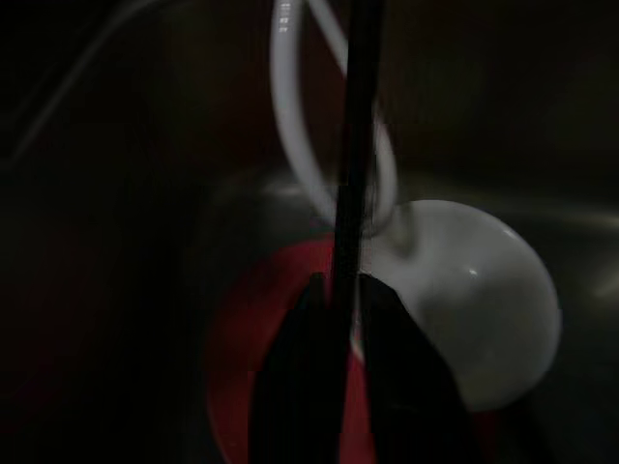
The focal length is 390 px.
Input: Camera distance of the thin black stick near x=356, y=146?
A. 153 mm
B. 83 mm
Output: B
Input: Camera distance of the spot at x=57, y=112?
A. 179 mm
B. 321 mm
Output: A
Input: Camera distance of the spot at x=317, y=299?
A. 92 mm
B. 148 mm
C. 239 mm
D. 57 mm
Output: A
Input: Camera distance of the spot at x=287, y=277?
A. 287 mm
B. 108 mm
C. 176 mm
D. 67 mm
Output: A
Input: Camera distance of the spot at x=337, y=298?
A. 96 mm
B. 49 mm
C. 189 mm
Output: A
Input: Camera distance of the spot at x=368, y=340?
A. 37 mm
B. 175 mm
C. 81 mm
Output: C
